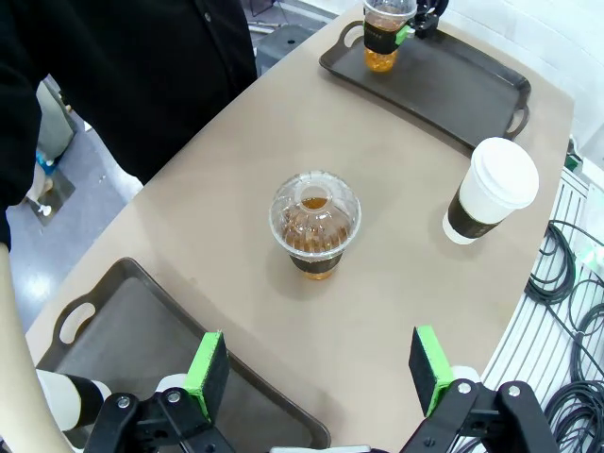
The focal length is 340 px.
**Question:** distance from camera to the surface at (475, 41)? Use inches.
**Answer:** 25.9 in

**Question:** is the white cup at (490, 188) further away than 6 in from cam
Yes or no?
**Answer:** yes

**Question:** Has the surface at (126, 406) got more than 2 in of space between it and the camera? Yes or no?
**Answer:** yes

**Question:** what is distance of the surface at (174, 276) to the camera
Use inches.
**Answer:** 18.5 in

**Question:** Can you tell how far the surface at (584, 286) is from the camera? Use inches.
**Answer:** 22.0 in

